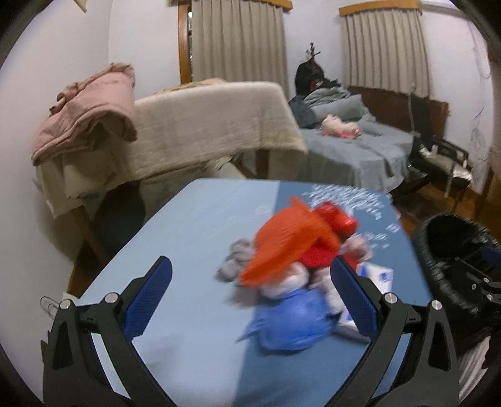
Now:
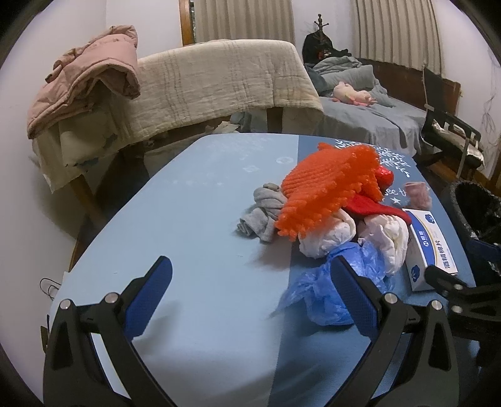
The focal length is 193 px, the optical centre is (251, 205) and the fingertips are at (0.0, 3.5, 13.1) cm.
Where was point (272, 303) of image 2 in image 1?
[238, 332]
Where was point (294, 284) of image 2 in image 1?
[255, 319]
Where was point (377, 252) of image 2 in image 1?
[321, 297]
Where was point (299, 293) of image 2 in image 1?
[258, 325]
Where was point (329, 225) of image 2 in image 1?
[284, 276]
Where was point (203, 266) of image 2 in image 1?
[189, 302]
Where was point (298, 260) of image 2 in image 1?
[261, 301]
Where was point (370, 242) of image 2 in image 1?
[317, 288]
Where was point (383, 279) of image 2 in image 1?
[324, 318]
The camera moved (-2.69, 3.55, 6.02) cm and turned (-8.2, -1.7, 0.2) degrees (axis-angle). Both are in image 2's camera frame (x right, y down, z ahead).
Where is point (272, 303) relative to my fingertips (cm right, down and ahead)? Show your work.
Same point in image 1: (238, 332)
Lens distortion: too large to triangulate
Depth ~ 15.3 cm
Right of the camera ~ 1.8 cm
Down from the camera ~ 8.6 cm
Offset = (right, down, depth) - fingertips = (1.8, 8.6, 15.3) - (0.0, 3.5, 13.1) = (1.8, 5.1, 2.2) cm
Is that point where the fingertips would close? no
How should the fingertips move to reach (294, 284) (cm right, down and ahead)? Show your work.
Same point in image 1: (255, 319)
Lens distortion: too large to triangulate
Depth ~ 15.1 cm
Right of the camera ~ 3.6 cm
Down from the camera ~ 6.7 cm
Offset = (right, down, depth) - fingertips = (3.6, 6.7, 15.1) - (0.0, 3.5, 13.1) = (3.6, 3.2, 2.0) cm
Is that point where the fingertips would close? no
